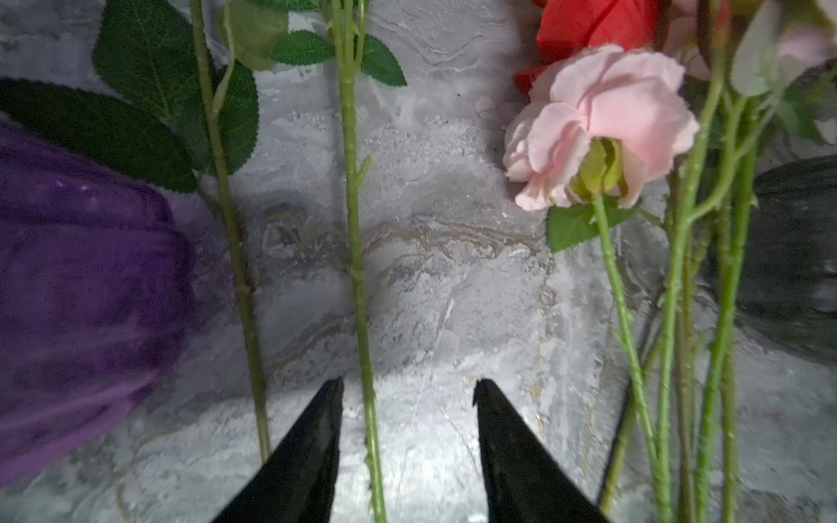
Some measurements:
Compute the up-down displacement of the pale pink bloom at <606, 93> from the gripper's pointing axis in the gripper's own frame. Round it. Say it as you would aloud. up nine centimetres
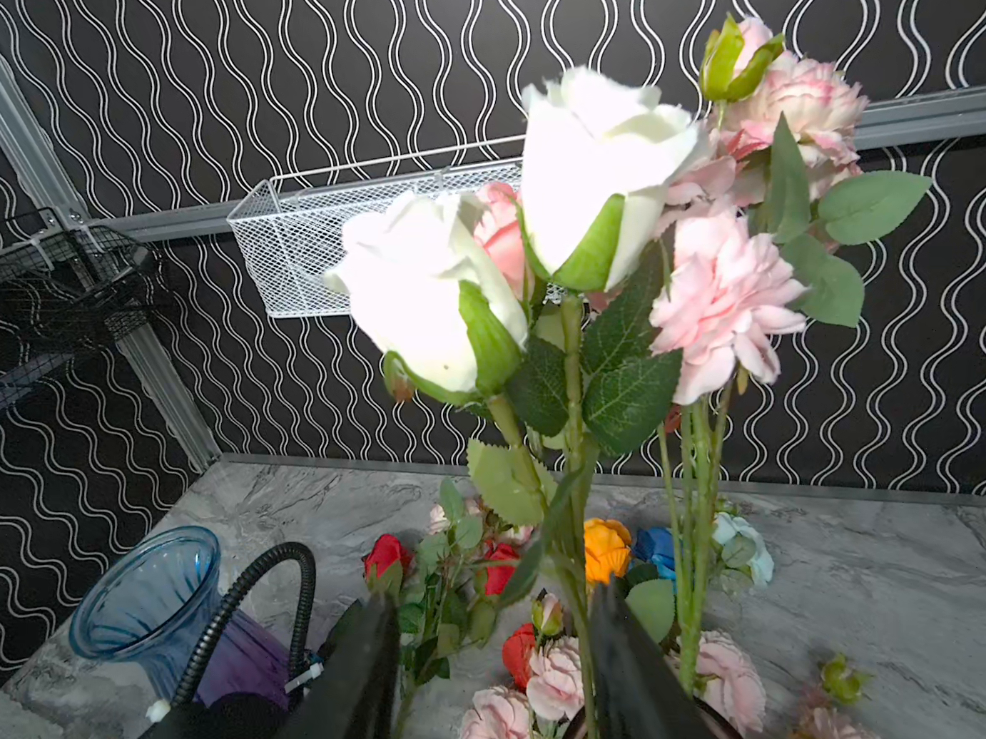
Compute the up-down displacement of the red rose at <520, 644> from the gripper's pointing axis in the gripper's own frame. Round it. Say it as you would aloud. down thirty-four centimetres
